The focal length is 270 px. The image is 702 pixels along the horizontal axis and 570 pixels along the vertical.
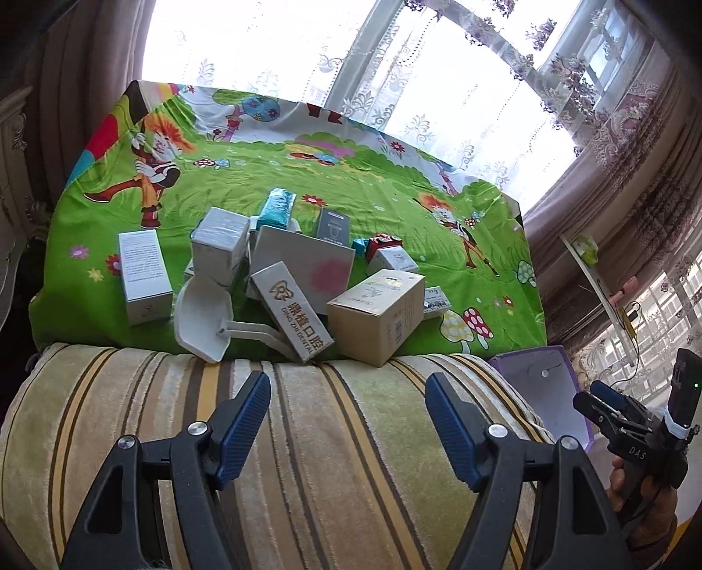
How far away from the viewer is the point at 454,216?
60.0 cm

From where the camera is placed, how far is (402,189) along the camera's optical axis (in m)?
0.570

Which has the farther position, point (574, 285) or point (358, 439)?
point (574, 285)

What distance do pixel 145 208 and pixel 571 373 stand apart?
2.683 ft

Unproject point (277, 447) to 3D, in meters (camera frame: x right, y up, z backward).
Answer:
(-0.035, -0.074, -0.122)

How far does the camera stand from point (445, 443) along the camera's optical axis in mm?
83

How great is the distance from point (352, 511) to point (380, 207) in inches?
18.06

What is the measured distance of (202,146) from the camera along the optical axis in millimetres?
389

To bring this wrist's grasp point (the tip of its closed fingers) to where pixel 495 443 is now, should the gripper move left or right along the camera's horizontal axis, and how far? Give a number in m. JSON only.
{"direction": "right", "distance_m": 0.044}

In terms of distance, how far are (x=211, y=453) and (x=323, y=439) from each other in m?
0.079

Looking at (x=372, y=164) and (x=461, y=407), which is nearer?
(x=461, y=407)

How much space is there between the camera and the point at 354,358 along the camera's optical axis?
230 mm

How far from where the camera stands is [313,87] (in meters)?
0.578

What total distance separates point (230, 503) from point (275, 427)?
0.165ft

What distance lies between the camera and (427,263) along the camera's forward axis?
41.2 centimetres

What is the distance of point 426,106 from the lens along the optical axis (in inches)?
24.81

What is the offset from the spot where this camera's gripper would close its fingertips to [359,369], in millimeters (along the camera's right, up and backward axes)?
(11, -18, -78)

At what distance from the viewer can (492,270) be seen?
1.664ft

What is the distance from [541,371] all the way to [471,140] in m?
0.748

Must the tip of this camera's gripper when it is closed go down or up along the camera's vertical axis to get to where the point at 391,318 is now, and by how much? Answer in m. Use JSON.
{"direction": "up", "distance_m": 0.022}

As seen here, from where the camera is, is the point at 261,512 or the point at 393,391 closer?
the point at 261,512

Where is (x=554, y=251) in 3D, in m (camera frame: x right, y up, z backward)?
(1.020, 0.256, -1.016)

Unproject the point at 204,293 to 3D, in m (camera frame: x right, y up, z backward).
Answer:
(-0.107, 0.008, -0.184)

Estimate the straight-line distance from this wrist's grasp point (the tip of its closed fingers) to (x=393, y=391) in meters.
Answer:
0.067

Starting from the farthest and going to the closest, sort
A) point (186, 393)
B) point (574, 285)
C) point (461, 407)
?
point (574, 285)
point (186, 393)
point (461, 407)

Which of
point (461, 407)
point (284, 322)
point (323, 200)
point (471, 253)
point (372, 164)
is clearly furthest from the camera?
point (372, 164)

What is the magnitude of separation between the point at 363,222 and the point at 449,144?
1.969 ft
